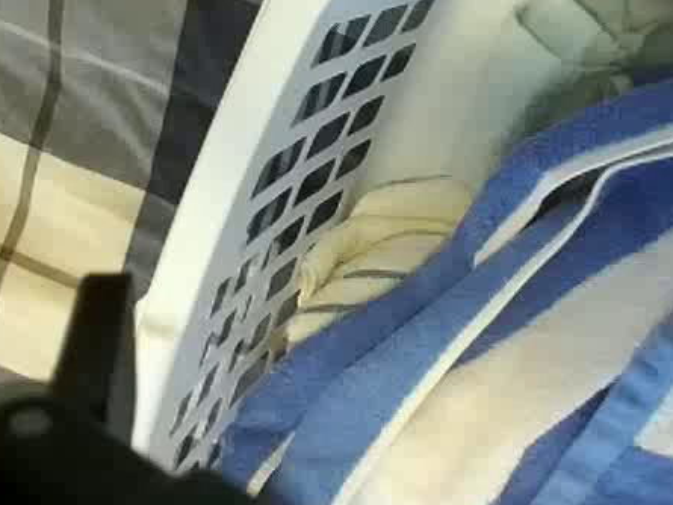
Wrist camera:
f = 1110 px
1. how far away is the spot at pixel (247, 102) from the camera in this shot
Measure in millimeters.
about 445 mm
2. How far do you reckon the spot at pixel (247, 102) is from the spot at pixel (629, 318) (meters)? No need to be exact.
about 0.21 m
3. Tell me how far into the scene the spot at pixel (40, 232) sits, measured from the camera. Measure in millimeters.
about 738 mm
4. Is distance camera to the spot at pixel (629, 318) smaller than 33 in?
yes
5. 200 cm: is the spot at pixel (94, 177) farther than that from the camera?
no
